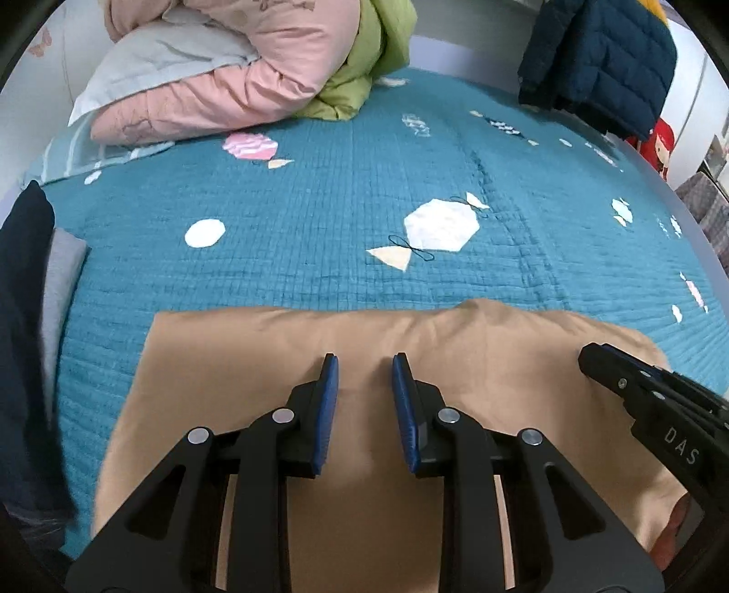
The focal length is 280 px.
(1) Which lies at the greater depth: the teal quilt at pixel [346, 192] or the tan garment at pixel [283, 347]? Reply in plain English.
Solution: My answer is the teal quilt.
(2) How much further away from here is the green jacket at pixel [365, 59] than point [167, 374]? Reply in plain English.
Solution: Looks like 24.7 centimeters.
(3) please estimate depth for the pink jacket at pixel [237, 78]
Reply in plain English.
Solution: 27.0 centimeters from the camera.
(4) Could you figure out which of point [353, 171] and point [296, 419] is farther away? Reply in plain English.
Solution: Point [353, 171] is more distant.
